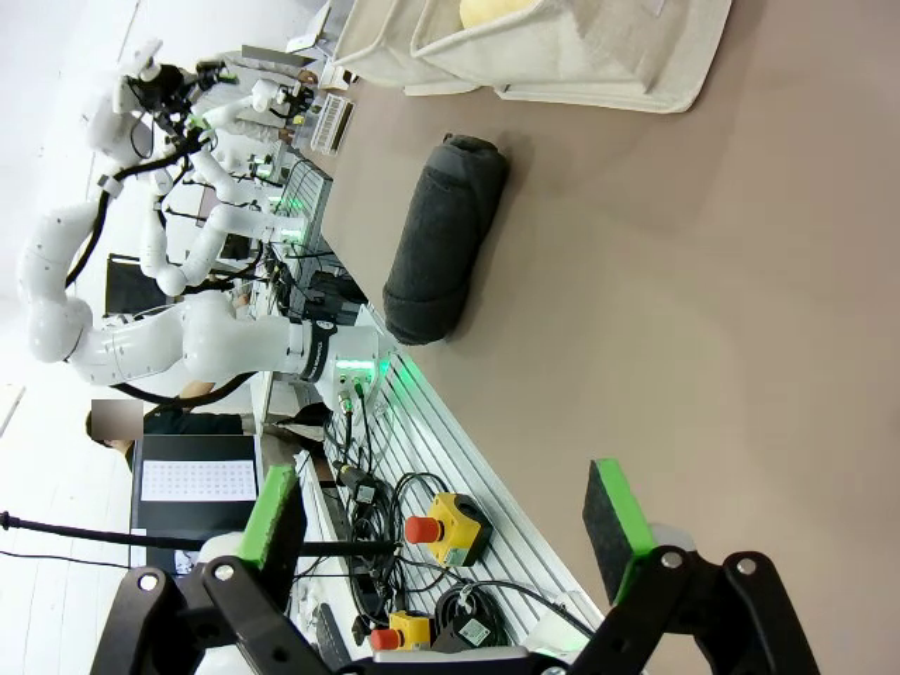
longest extent of the dark grey towel: 21.3 cm
the dark grey towel_width: 7.7 cm
the dark grey towel depth (from camera): 46.8 cm
